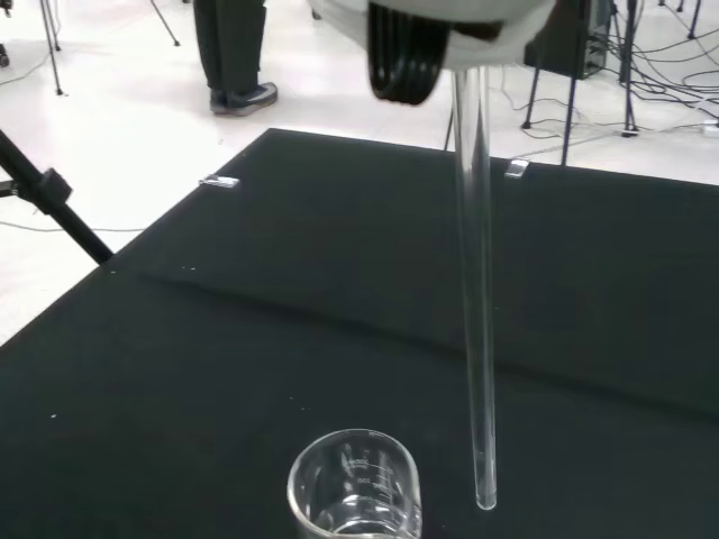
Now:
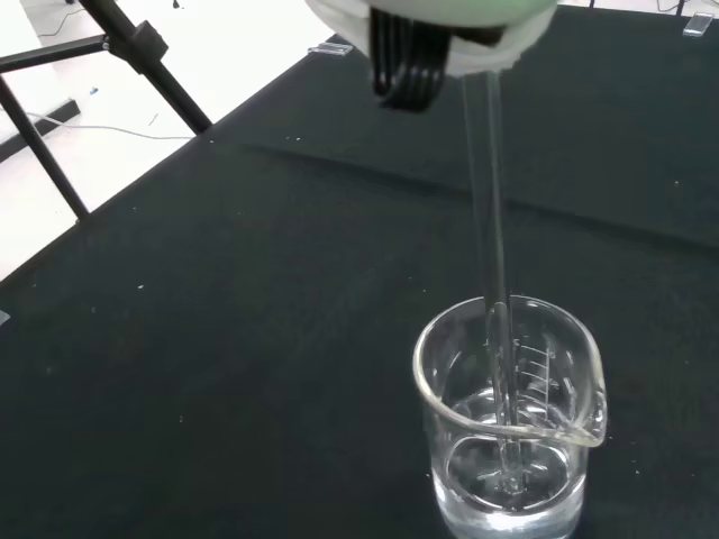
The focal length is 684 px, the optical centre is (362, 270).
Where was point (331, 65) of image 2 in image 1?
[221, 196]
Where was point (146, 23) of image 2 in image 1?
[52, 170]
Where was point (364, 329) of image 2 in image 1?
[253, 446]
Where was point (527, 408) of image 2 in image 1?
[376, 508]
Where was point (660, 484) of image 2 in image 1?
out of view
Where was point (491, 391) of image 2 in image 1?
[350, 498]
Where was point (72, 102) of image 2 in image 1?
out of view
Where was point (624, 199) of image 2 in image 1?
[457, 323]
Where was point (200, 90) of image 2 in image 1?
[87, 178]
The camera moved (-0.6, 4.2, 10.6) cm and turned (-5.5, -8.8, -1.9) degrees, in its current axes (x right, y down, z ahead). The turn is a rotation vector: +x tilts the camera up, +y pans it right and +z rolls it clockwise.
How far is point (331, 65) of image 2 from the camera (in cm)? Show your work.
Same point in image 1: (221, 196)
Lens distortion: small
Corrected for the turn = (221, 196) rotated by (5.5, 8.8, 1.9) degrees = (330, 128)
Shift in y = 128 - 65 = 63 px
Pixels from centre = 128 - 270 = -142 px
Depth = (focal length × move down - pixels from centre × move ahead) / shift = (684 × 4.2 - (-142) × 10.6) / 63 = (2872.8 - (-1505.2)) / 63 = 4378 / 63 = 69.5 cm
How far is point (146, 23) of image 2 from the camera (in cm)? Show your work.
Same point in image 1: (52, 170)
Lens distortion: small
Corrected for the turn = (52, 170) rotated by (5.5, 8.8, 1.9) degrees = (171, 101)
Shift in y = 101 - 23 = 78 px
Pixels from centre = 101 - 270 = -169 px
Depth = (focal length × move down - pixels from centre × move ahead) / shift = (684 × 4.2 - (-169) × 10.6) / 78 = (2872.8 - (-1791.4)) / 78 = 4664.2 / 78 = 59.8 cm
